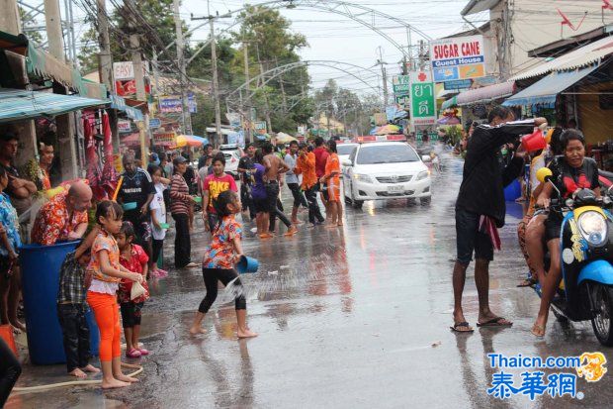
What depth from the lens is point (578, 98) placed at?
71.3ft

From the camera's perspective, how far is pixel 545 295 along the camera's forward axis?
6785mm

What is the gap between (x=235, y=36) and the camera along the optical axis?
78750 millimetres

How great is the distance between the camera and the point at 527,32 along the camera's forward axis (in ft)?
132

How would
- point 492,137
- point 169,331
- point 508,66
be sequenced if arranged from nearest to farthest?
1. point 492,137
2. point 169,331
3. point 508,66

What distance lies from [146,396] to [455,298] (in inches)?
113

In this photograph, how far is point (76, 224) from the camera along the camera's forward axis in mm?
7363

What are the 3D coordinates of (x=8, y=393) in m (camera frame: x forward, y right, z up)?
(4.88, -1.79, -1.14)

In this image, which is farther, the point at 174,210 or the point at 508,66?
the point at 508,66

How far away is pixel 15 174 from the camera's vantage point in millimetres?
8945

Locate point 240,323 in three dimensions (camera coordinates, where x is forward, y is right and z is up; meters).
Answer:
(7.67, -0.62, -1.12)

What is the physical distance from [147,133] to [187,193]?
16.8 meters

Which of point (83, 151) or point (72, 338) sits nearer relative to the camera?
point (72, 338)

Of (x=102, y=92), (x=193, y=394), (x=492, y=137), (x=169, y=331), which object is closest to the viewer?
(x=193, y=394)

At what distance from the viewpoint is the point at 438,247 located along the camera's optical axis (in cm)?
1269

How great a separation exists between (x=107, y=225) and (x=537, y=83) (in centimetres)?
1624

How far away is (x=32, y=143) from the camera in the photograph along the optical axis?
38.3ft

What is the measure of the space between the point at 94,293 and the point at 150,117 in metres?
28.7

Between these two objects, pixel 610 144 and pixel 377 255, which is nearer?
pixel 377 255

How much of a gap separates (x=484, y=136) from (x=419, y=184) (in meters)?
12.6

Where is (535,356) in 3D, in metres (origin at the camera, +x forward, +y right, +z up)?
(6.23, 1.76, -1.16)

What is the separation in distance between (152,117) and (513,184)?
65.5 ft

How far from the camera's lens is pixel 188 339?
25.7 feet
